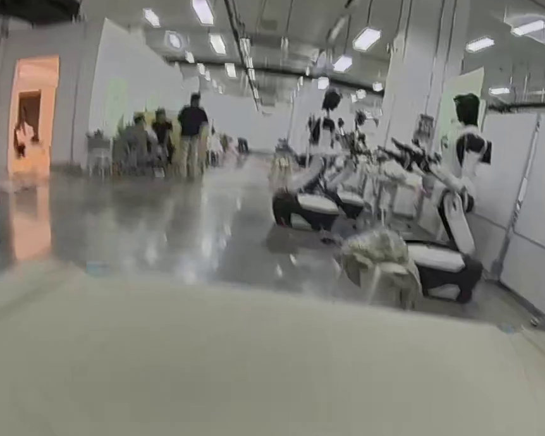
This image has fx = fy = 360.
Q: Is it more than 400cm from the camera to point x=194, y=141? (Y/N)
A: Y
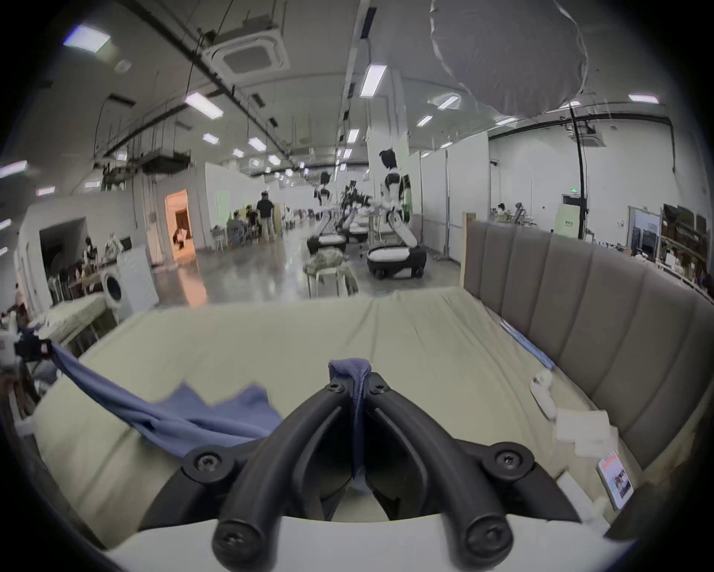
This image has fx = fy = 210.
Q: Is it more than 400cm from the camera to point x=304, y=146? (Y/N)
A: Y
